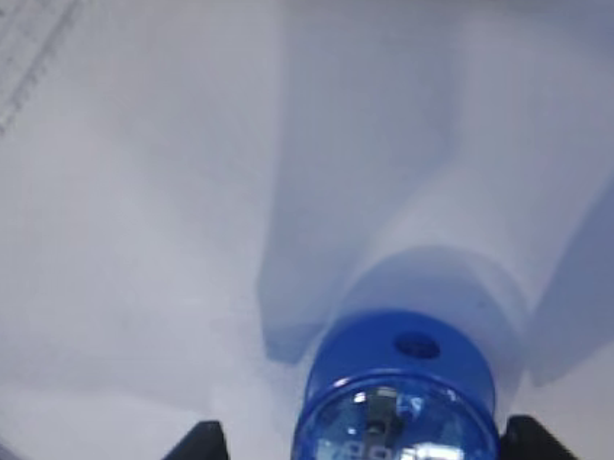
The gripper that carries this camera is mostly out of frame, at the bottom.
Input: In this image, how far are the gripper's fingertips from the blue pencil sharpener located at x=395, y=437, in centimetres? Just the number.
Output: 0.7
